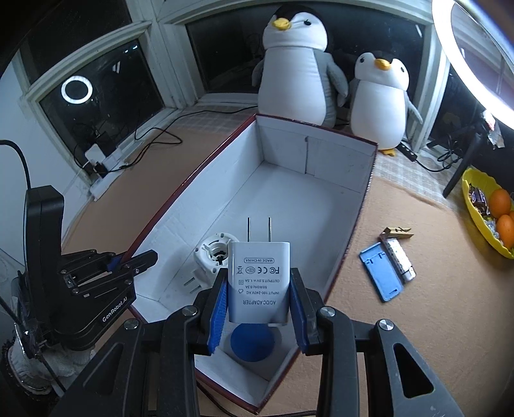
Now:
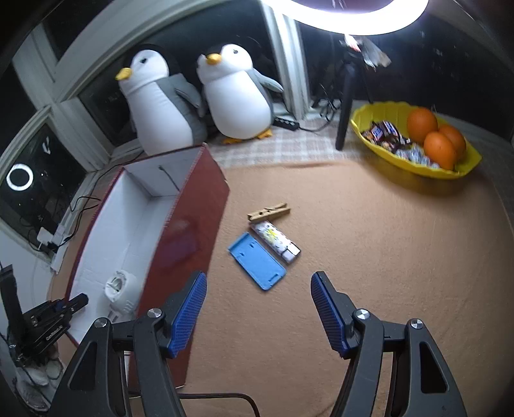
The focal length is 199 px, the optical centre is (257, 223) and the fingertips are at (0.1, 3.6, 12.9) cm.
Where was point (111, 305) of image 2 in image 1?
[198, 272]
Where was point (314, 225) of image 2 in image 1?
[425, 256]
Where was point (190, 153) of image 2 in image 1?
[352, 141]
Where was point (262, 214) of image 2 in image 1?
[397, 232]
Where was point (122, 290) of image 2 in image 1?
[228, 259]
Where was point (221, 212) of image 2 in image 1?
[358, 214]
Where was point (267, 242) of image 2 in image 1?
[393, 258]
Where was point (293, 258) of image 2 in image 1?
[410, 280]
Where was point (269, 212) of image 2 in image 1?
[401, 231]
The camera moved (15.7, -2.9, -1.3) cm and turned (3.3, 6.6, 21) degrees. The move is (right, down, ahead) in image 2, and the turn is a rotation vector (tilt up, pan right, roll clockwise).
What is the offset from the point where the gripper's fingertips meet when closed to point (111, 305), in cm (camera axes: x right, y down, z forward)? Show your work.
Match in image 1: (198, 272)
Lens distortion: too large to triangulate
Estimated depth ≈ 22.2 cm
Right of the camera ≈ -22.2 cm
Down from the camera ≈ 12.5 cm
From the fingertips = (right, down, depth) - fingertips = (-22.2, 12.5, 22.2) - (0.1, 3.6, 12.9) = (-22.3, 8.9, 9.3) cm
If I closed now, would that point be between the fingertips? no
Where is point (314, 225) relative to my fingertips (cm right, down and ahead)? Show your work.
Match in image 1: (425, 256)
Lens distortion: too large to triangulate
Estimated depth ≈ 26.2 cm
Right of the camera = (x - centre x) · depth / focal length = (314 - 257) · 26.2 / 199 = 7.5 cm
Down from the camera = (y - centre y) · depth / focal length = (225 - 223) · 26.2 / 199 = 0.3 cm
From the fingertips = (right, down, depth) - fingertips = (7.5, 0.3, 26.2) - (0.1, 3.6, 12.9) = (7.4, -3.3, 13.3) cm
If I closed now, would that point be between the fingertips? no
